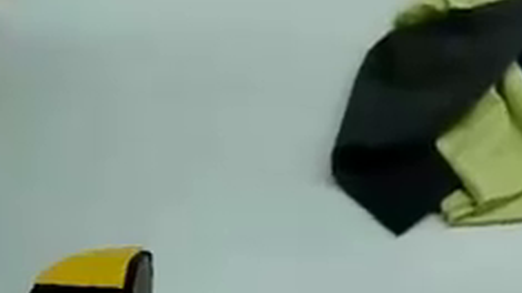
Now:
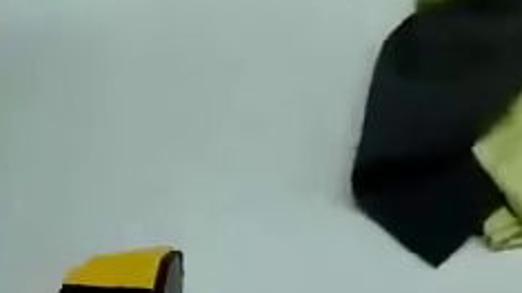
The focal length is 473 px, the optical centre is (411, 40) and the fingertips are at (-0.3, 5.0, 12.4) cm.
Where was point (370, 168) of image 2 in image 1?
[348, 153]
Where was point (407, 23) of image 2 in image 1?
[385, 40]
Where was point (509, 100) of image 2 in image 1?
[470, 105]
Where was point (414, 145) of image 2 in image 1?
[386, 137]
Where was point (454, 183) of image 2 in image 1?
[419, 172]
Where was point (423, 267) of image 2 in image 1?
[387, 236]
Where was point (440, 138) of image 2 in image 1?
[409, 133]
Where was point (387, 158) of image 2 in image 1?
[363, 146]
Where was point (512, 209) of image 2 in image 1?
[467, 192]
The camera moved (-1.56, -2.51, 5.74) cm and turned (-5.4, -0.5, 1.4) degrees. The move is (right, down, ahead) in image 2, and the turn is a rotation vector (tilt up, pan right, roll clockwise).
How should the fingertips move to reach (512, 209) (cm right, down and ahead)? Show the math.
Same point in image 1: (467, 192)
Lens distortion: large, but it has little effect on this depth
Without the rotation = (467, 192) rotated by (5.4, 0.5, -1.4) degrees = (473, 143)
Disparity in y = 143 − 209 = -66 px
Pixels from centre = 143 − 40 = 103 px
Depth = (focal length × move down − pixels from centre × move ahead) / disparity = (473 × (-2.51) − 103 × 5.74) / (-66) = (-1187.23 − 591.22) / (-66) = -1778.45 / (-66) = 26.9 cm
Right of the camera ≈ 6.1 cm
Down from the camera ≈ 10.3 cm
Offset = (right, down, depth) − fingertips = (6.1, 10.3, 26.9) − (-0.3, 5.0, 12.4) = (6.4, 5.3, 14.5) cm
Would closing now pinch that exact spot? no
